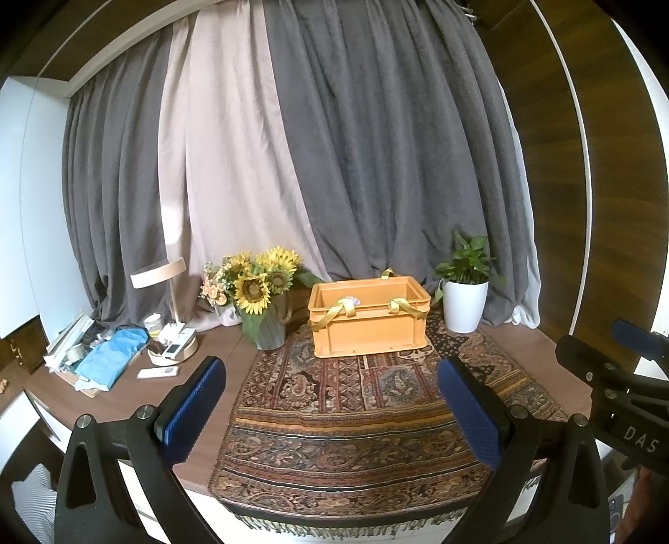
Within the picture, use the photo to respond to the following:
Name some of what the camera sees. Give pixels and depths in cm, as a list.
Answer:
- lamp (161, 274): 57.3 cm
- patterned rug (356, 419): 43.5 cm
- orange plastic crate (368, 324): 60.7 cm
- white potted plant (464, 301): 62.8 cm

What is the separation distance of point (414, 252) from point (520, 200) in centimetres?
36.8

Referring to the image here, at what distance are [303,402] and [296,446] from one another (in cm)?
11.8

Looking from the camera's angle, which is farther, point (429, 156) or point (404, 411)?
point (429, 156)

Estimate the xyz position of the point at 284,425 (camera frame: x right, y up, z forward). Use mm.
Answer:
(-89, -268, 430)

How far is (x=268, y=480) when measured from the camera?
12.25 inches

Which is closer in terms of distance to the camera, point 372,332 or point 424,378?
point 424,378

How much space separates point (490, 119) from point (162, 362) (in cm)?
116.3

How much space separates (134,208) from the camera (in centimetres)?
67.6

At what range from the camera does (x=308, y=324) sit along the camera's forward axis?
820 mm

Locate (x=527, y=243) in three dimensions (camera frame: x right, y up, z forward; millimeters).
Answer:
(583, 121, 596)

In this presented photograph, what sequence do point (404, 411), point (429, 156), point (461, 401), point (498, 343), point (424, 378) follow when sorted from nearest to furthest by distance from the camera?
point (461, 401) < point (404, 411) < point (424, 378) < point (498, 343) < point (429, 156)

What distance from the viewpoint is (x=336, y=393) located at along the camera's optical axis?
51.0 centimetres

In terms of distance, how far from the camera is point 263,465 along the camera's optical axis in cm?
34.1

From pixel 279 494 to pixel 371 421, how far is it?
0.215 metres

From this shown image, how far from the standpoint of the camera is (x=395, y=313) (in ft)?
1.906

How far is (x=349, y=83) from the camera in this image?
1.859ft

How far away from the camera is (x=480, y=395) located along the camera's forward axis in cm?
7.3
